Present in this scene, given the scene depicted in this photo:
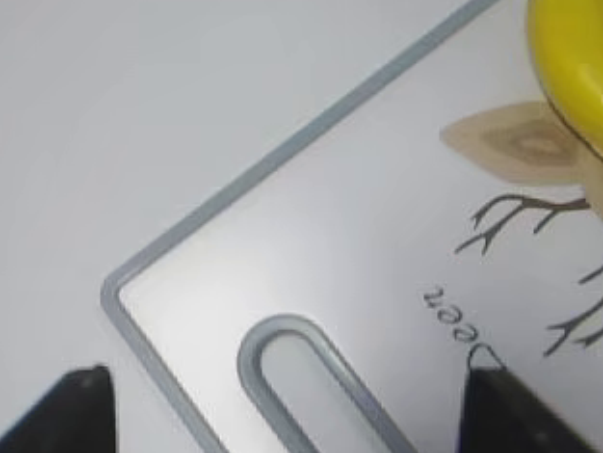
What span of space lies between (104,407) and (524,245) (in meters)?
0.305

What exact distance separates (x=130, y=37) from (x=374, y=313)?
167mm

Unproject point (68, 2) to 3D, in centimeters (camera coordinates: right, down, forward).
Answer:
(-10.8, -10.4, 43.2)

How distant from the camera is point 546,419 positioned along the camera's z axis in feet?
0.342

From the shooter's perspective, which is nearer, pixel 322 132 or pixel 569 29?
pixel 569 29

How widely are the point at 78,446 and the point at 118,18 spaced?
35.4 cm

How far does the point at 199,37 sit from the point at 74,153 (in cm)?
7.7

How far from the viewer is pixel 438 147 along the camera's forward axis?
404 millimetres

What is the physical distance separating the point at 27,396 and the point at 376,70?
206 millimetres

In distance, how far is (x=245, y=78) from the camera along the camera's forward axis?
16.52 inches

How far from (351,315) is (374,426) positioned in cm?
4.5

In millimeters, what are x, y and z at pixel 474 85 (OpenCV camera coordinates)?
(75, -61, 408)

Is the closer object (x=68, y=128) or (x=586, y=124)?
(x=586, y=124)

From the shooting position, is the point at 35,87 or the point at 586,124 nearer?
the point at 586,124

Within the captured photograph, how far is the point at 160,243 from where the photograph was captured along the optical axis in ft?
1.321

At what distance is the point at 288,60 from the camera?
420mm

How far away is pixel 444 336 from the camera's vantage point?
0.390 m

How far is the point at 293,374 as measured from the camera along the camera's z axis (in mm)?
396

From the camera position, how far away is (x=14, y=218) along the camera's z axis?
41.5 centimetres

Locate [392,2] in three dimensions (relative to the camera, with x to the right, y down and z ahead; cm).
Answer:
(4.0, -10.0, 42.1)

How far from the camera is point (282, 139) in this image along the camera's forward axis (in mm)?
413
